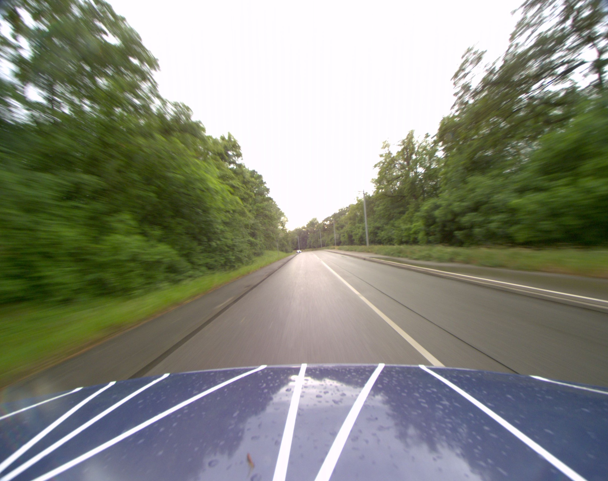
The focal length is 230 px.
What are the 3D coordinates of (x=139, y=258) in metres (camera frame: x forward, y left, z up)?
(7.70, 5.50, -0.61)

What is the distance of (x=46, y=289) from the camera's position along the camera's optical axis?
5.70 meters

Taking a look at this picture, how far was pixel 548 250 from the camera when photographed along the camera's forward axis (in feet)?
33.7

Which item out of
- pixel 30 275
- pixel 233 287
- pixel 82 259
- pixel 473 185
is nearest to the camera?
pixel 30 275

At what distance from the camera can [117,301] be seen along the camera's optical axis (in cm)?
714

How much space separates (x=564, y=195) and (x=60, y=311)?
658 inches

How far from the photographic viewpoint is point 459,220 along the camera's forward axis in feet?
52.1

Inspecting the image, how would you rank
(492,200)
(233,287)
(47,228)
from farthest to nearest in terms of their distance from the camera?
(492,200) > (233,287) > (47,228)

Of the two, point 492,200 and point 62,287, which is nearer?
point 62,287

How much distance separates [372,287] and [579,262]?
6345 mm

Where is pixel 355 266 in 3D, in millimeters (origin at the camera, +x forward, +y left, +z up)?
(16753, -3746, -1937)

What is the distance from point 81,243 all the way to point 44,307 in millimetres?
2298

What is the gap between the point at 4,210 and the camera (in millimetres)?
5604

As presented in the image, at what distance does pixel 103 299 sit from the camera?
713 cm

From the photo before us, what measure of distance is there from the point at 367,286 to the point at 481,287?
3.70 metres

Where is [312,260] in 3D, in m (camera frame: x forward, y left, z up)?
(26.36, -0.95, -2.38)

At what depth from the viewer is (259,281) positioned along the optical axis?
435 inches

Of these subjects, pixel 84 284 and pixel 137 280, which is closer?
pixel 84 284

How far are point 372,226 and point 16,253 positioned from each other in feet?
134

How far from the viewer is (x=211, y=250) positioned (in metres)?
15.6

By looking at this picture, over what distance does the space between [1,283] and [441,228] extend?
73.3 ft

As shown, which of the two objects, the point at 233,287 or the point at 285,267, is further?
the point at 285,267

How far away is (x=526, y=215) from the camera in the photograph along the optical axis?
981 cm
